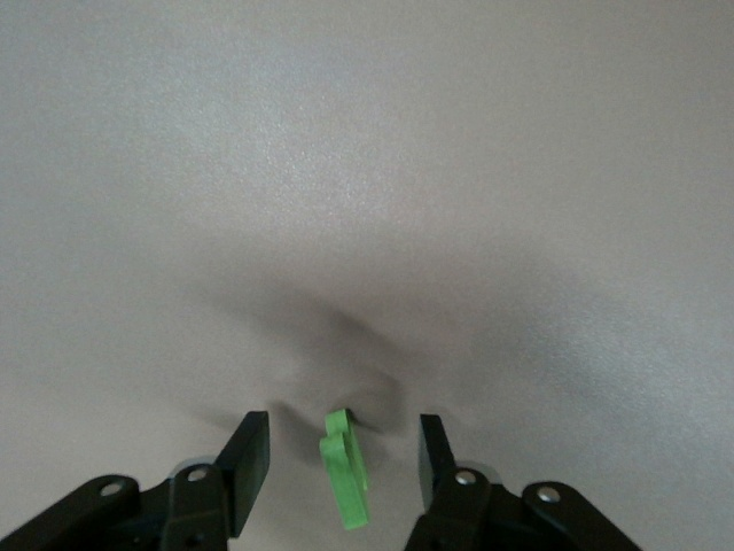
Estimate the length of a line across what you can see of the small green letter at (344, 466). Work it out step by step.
Actual size ≈ 3.8 cm
Edge pixels: (330, 414), (360, 526)
Apparent size = √((360 − 330)² + (526 − 414)²) = 116 px
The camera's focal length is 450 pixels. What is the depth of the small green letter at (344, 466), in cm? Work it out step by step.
Depth = focal length × actual size / apparent size = 450 × 3.8 / 116 = 14.7 cm
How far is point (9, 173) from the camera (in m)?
0.160
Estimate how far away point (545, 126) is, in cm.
15.7
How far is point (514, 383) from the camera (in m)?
0.167
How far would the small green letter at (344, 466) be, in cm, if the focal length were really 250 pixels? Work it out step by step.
Depth = focal length × actual size / apparent size = 250 × 3.8 / 116 = 8.2 cm
